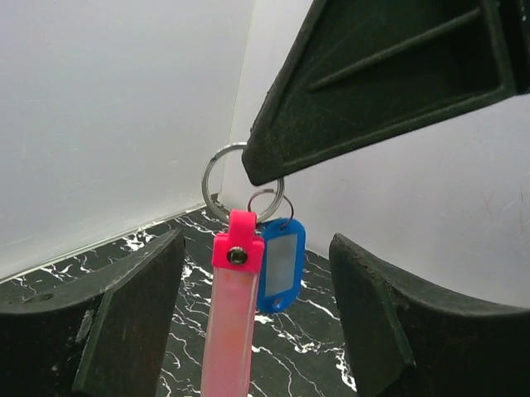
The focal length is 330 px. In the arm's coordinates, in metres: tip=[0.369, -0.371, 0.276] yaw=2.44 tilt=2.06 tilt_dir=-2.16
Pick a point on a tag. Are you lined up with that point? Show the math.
Tag: pixel (284, 235)
Going straight down, the gripper lands: below the picture
Error right in the picture ≈ 0.010 m
Error up in the picture ≈ -0.018 m, after correcting for the viewing angle (in raw pixels, the point is above the landing spot)
Picture right, in the arm's axes = (cos(yaw), sin(yaw)) = (cos(2.44), sin(2.44)) = (-0.764, 0.645)
Picture up, in the arm's axes = (-sin(yaw), cos(yaw)) = (-0.645, -0.764)
Move = error right × picture right + error up × picture up = 0.010 × (-0.764, 0.645) + (-0.018) × (-0.645, -0.764) = (0.004, 0.020) m
Goal = tip + move = (0.369, -0.371) + (0.004, 0.020) = (0.373, -0.351) m
Length of the move = √(0.004² + 0.020²) = 0.02040 m
Lined up (within 0.02 m)? 0.02040 ≥ 0.02, so no
